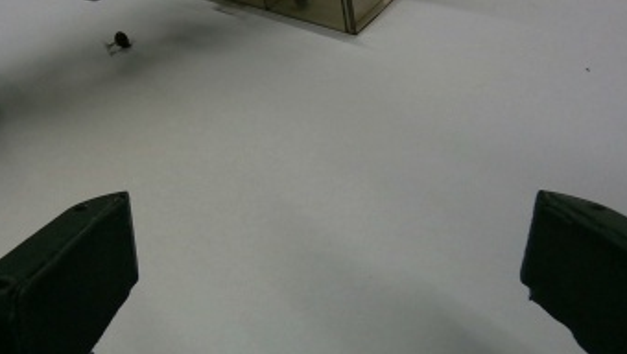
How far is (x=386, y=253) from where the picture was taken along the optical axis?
147mm

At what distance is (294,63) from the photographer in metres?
0.24

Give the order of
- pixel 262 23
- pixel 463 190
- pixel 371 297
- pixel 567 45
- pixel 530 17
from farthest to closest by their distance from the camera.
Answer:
pixel 262 23
pixel 530 17
pixel 567 45
pixel 463 190
pixel 371 297

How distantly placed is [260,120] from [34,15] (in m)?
0.32

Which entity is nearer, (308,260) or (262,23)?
(308,260)

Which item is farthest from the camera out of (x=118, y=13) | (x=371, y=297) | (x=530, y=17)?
(x=118, y=13)

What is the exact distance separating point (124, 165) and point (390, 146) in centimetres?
13.5

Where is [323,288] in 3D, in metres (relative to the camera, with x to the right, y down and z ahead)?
(0.003, 0.040, 0.143)

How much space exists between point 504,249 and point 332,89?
116 millimetres

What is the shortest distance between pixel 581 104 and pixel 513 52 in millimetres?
46

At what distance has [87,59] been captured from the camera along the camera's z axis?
29.0 cm

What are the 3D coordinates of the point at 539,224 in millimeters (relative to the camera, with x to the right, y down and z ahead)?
(46, 10, 84)

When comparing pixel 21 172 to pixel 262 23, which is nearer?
pixel 21 172

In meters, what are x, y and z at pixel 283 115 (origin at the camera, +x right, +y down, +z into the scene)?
(-0.016, -0.032, 0.207)

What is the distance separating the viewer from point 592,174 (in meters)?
0.15

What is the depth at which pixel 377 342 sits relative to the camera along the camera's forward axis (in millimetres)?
128

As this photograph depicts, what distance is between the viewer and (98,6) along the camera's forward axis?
355 millimetres

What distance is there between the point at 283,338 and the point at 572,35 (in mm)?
201

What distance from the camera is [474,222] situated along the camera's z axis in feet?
0.49

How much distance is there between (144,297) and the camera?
15.2 cm

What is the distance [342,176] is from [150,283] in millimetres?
90

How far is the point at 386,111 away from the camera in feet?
0.64

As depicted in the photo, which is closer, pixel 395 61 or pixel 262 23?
pixel 395 61
